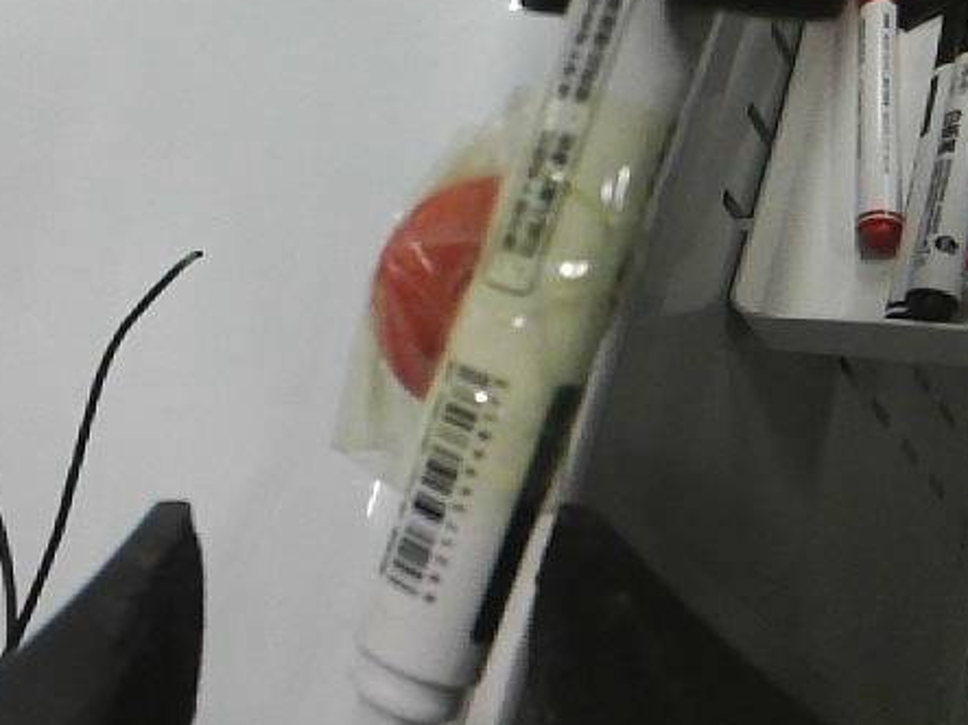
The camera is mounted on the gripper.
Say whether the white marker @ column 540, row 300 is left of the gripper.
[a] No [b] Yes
a
